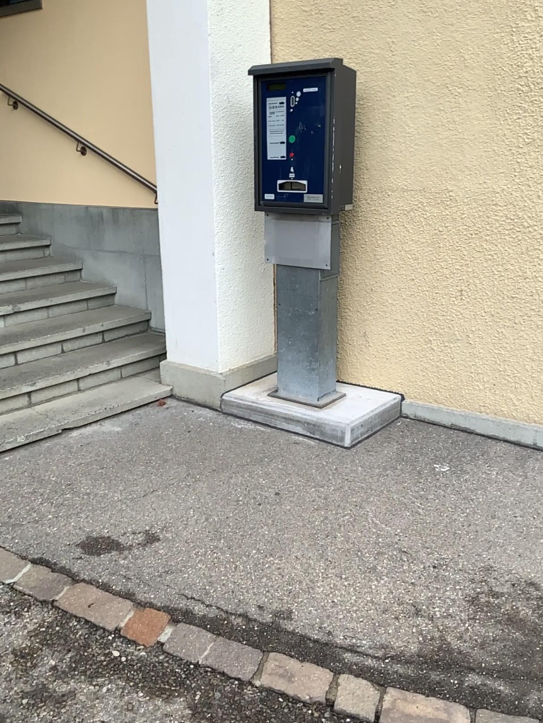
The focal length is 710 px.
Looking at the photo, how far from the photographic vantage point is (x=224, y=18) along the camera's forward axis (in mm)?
3481

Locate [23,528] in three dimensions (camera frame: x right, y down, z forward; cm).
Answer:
(-97, 65, 276)

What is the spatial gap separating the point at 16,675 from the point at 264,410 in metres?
1.95

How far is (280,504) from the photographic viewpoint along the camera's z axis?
116 inches

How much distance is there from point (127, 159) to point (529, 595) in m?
3.52

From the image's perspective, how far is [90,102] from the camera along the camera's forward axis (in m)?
4.66

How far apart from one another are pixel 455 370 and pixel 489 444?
16.1 inches

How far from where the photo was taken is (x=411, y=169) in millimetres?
3555

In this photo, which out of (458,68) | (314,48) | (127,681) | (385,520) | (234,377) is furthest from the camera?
(234,377)

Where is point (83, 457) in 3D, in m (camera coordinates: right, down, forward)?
(-0.89, 0.45, 3.34)

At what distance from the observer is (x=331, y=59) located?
3.58 metres

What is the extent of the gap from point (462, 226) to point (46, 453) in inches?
89.6

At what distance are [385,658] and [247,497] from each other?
1.04 m

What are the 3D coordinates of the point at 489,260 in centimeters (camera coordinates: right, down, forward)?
(104, -49, 343)

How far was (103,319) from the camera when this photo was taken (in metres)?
4.57

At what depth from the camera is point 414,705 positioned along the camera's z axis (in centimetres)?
195

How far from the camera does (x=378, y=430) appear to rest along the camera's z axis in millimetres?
3659

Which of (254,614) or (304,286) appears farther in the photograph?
(304,286)

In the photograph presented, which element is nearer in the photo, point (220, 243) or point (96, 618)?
point (96, 618)

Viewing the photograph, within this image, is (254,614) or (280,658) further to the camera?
(254,614)

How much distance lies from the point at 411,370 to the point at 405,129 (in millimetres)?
1241

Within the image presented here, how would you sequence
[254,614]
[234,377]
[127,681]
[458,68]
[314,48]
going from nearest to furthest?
[127,681], [254,614], [458,68], [314,48], [234,377]

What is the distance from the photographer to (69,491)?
9.96 feet
